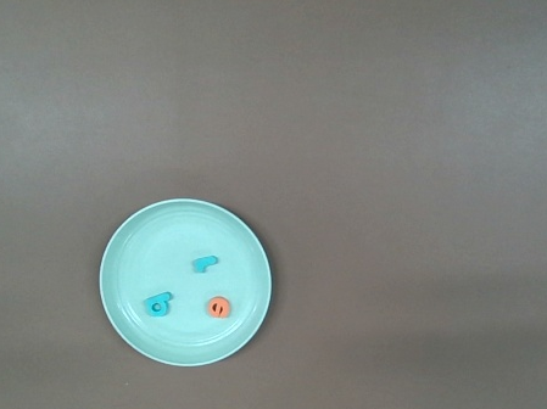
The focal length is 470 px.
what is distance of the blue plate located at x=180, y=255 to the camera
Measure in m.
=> 0.561
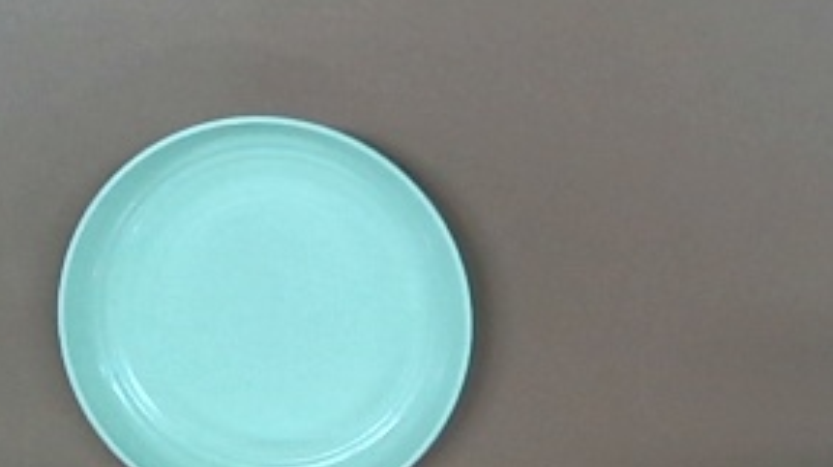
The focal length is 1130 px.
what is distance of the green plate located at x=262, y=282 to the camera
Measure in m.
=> 0.556
